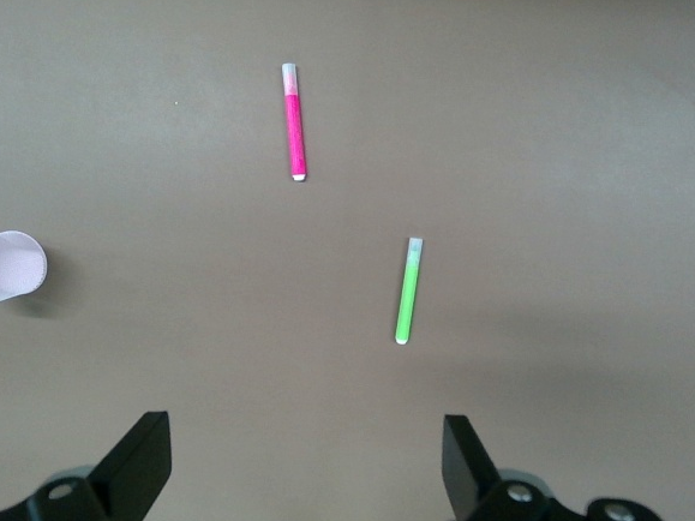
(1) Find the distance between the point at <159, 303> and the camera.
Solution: approximately 23.2 in
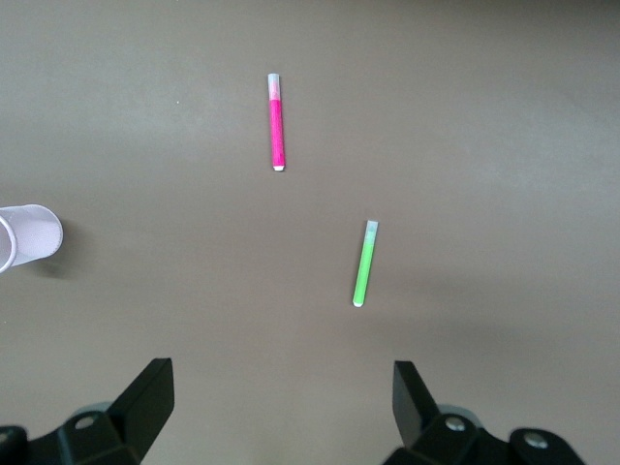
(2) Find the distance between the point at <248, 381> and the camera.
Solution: approximately 23.8 in
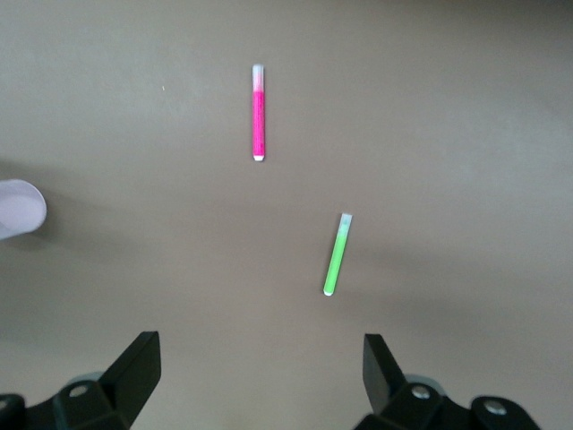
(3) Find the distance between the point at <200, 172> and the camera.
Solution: approximately 20.7 in
